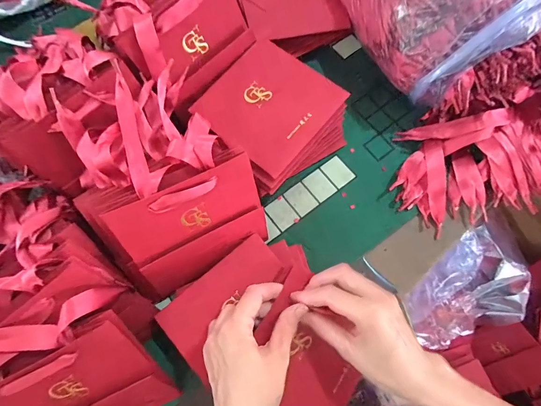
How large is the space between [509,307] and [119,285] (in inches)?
29.45

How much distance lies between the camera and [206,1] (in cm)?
36.9

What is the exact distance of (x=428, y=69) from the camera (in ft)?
1.203

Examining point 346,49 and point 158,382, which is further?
point 346,49

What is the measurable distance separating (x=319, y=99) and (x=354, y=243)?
0.598 feet

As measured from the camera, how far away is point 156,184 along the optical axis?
29.3 centimetres

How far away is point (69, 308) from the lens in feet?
0.919

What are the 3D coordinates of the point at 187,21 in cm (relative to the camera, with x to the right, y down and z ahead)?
(-9.4, -20.6, 36.5)

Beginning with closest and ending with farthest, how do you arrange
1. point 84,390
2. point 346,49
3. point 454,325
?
1. point 84,390
2. point 346,49
3. point 454,325

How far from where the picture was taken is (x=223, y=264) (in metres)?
0.359

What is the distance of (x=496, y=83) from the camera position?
0.351 metres

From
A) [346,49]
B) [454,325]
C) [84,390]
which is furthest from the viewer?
[454,325]

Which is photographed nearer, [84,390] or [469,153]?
[84,390]

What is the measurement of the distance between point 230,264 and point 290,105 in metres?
0.200

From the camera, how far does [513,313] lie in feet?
2.180

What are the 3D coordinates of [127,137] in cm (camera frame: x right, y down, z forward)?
(-12.1, -5.6, 27.4)

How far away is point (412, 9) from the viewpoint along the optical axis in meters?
0.358

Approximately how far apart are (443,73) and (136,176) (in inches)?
13.53

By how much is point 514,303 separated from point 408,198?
1.565ft

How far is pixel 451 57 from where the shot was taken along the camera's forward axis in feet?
1.153

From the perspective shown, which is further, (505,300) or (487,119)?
(505,300)

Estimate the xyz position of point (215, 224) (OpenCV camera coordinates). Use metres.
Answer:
(-0.058, 0.023, 0.339)

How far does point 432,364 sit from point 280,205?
0.233 meters
